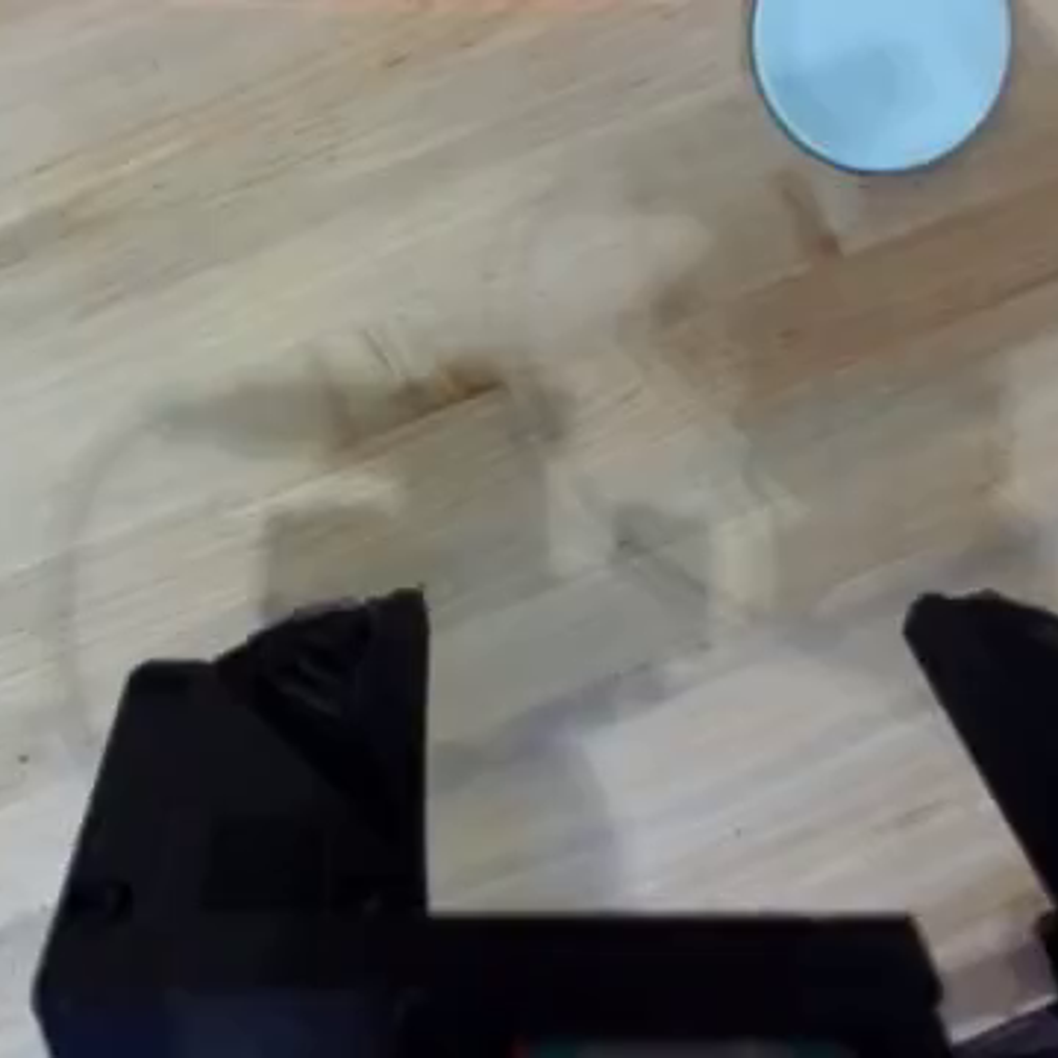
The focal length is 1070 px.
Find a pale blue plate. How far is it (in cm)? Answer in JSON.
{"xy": [880, 72], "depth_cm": 47.0}
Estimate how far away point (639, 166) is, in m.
0.470
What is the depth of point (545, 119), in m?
0.466
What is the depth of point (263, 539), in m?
0.464
